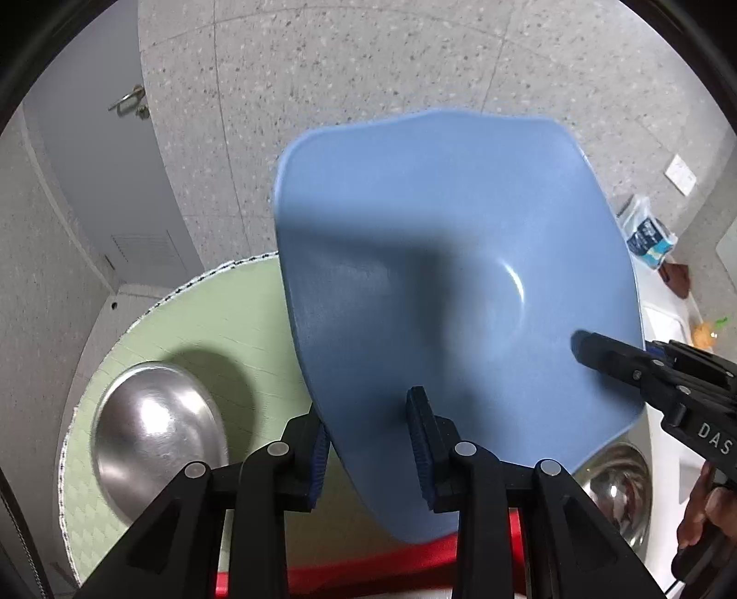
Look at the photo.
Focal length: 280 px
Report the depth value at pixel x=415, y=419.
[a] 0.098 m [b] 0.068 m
a
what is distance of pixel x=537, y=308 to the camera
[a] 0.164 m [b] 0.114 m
a
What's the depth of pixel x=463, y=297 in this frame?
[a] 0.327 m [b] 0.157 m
b
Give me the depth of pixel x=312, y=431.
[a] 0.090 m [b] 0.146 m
a
